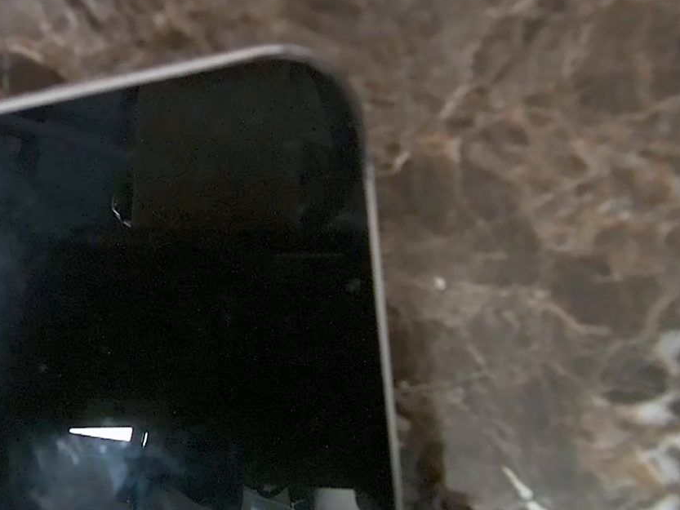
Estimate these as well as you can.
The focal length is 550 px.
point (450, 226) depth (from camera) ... 8.6cm
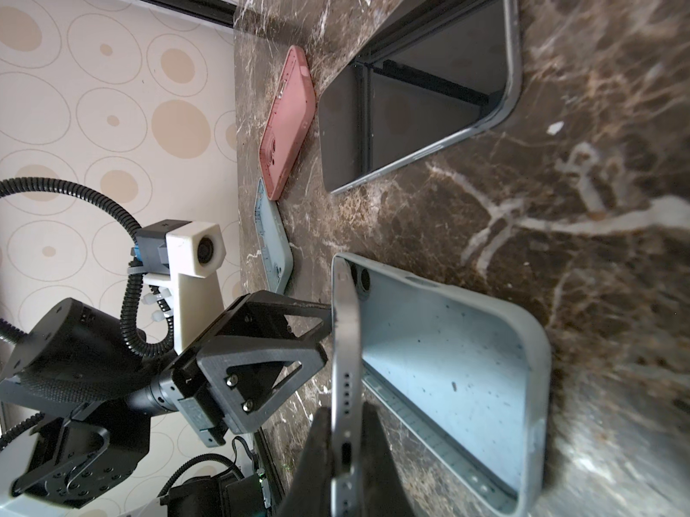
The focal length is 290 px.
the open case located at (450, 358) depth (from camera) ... 13.5cm
